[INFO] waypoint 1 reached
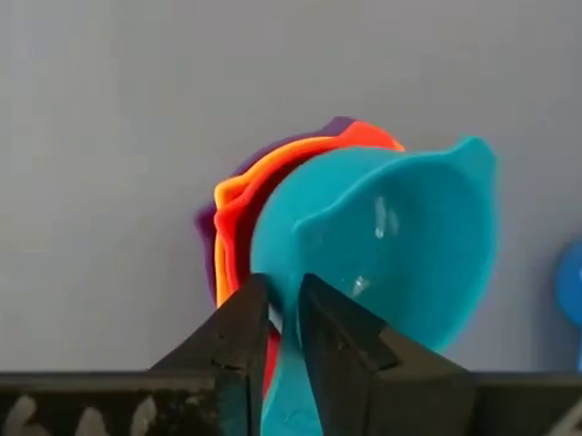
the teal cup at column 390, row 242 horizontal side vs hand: right
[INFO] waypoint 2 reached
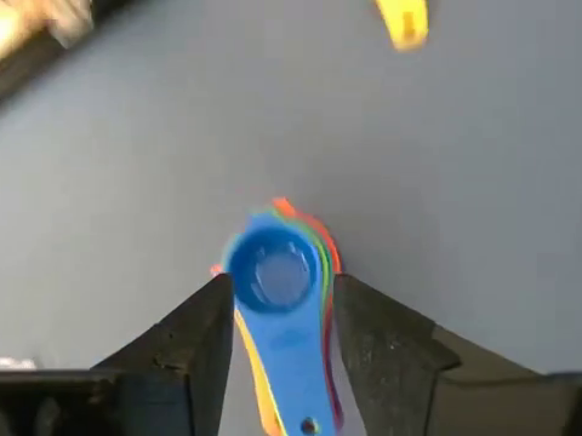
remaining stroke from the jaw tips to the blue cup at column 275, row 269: 14 cm
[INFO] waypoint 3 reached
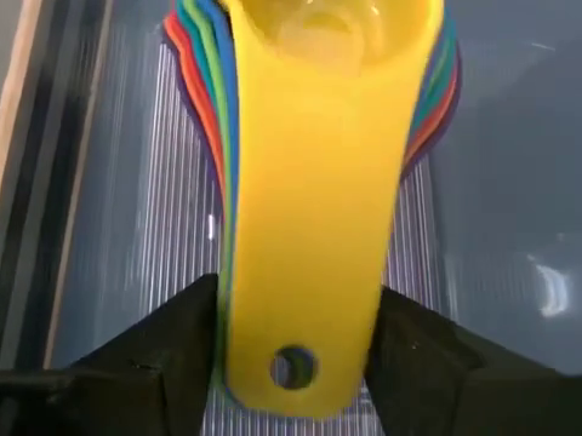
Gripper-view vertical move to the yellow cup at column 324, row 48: up
